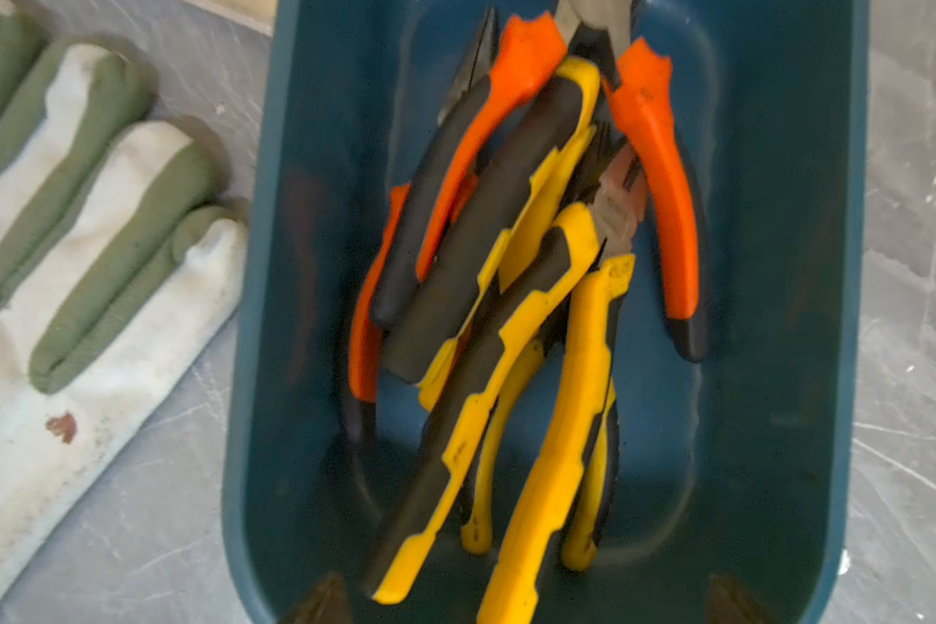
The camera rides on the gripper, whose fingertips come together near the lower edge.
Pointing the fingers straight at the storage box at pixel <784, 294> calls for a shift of 8 centimeters to the right and 3 centimeters up.
